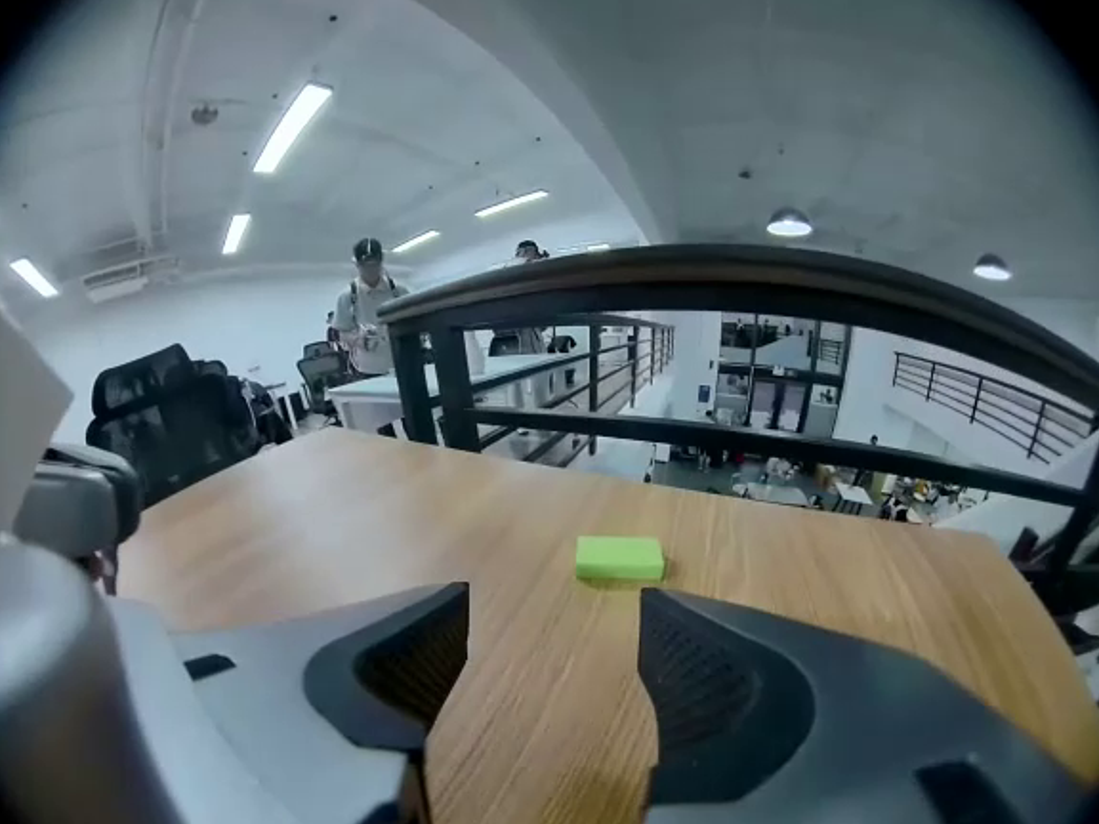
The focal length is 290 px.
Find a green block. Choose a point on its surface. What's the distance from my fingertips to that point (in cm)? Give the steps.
Where the fingertips would meet: at (532, 589), depth: about 10.7 cm
Green block: at (619, 559), depth: about 19.6 cm
Ahead = object depth - fingertip depth = 19.6 - 10.7 = 8.9 cm
Right of the fingertips: about 5.6 cm
Down from the fingertips: about 2.3 cm
Straight-line distance = sqrt(ahead^2 + right^2 + down^2) = sqrt(8.9^2 + 5.6^2 + 2.3^2) = 10.8 cm
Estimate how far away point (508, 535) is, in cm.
24.8
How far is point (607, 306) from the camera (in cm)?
35.7
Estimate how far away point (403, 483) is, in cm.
34.4
